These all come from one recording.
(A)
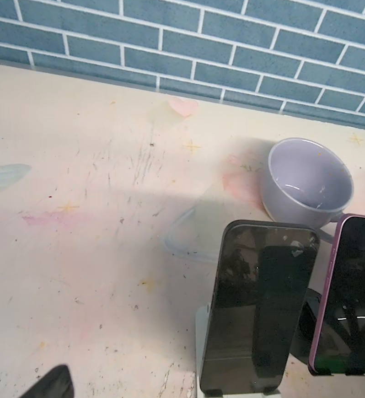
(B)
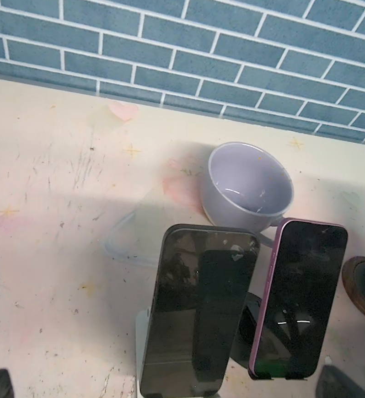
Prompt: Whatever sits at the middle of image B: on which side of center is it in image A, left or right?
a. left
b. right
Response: b. right

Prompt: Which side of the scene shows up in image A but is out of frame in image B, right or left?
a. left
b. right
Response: a. left

